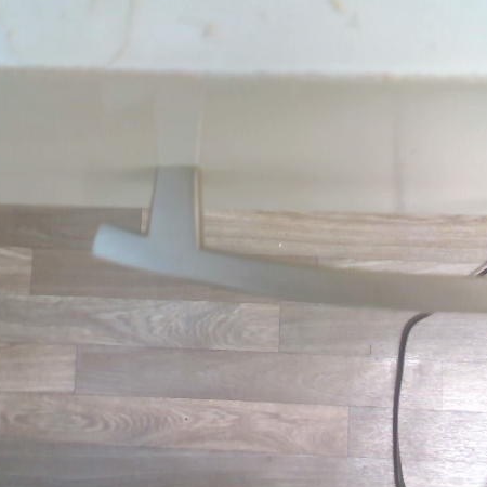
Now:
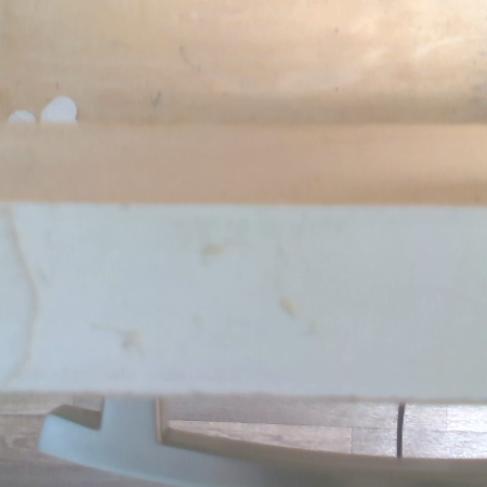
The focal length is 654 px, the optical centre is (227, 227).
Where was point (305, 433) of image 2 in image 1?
[303, 411]
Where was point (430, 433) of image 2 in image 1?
[425, 412]
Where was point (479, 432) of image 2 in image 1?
[474, 411]
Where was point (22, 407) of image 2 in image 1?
[24, 384]
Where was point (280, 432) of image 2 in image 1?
[279, 410]
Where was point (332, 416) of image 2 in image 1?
[330, 394]
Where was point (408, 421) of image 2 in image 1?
[404, 398]
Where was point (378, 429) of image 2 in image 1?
[374, 407]
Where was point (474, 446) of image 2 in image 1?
[469, 425]
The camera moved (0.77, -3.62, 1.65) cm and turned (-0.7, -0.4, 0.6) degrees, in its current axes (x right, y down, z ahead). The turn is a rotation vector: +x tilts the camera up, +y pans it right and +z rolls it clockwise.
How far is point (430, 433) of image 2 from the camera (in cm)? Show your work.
Match in image 1: (425, 412)
Lens distortion: small
Without the rotation = (425, 412) rotated by (0.7, 0.4, -0.6) degrees = (431, 402)
Shift in y = 402 - 433 = -31 px
Pixels from centre = 402 - 227 = 175 px
Depth = (focal length · move down - pixels from centre · move ahead) / shift = (654 · (-3.62) - 175 · 1.65) / (-31) = (-2367.48 - 288.75) / (-31) = -2656.23 / (-31) = 85.7 cm
